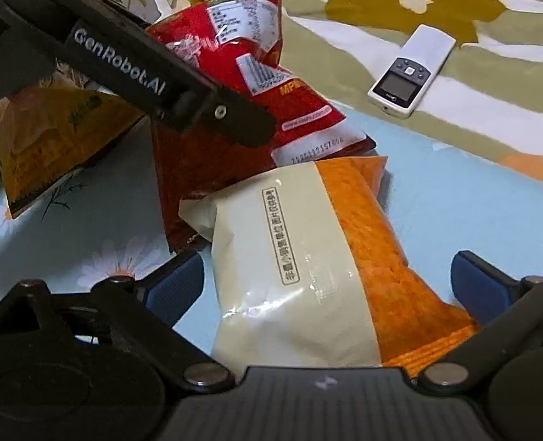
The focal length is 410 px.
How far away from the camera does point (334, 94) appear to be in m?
0.47

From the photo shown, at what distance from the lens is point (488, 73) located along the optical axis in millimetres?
424

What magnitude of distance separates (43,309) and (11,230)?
0.22 meters

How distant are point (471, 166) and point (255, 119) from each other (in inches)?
4.68

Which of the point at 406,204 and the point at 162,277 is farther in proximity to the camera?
the point at 406,204

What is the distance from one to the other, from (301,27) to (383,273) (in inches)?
20.23

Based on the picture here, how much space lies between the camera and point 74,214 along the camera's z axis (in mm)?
246

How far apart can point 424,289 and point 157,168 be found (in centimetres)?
14.1

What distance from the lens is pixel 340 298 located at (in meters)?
0.12

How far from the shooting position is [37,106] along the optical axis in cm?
19.6

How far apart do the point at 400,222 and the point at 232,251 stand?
99mm

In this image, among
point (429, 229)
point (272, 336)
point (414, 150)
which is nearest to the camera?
point (272, 336)

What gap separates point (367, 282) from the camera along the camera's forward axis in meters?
0.12

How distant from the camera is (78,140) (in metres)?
0.22

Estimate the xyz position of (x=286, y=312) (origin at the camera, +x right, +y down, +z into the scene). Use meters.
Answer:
(0.004, 0.026, 0.112)

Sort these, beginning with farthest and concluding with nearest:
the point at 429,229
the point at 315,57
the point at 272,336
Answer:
the point at 315,57
the point at 429,229
the point at 272,336

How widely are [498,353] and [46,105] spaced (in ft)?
0.76

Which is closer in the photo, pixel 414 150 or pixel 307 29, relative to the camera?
pixel 414 150

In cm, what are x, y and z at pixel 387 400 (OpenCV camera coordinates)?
(1.6, 2.7, 5.4)

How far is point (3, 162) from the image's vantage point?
19.5cm

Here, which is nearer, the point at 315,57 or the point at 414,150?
the point at 414,150

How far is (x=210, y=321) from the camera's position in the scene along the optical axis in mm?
192

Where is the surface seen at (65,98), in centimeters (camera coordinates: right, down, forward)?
(-12.1, -6.5, 20.7)
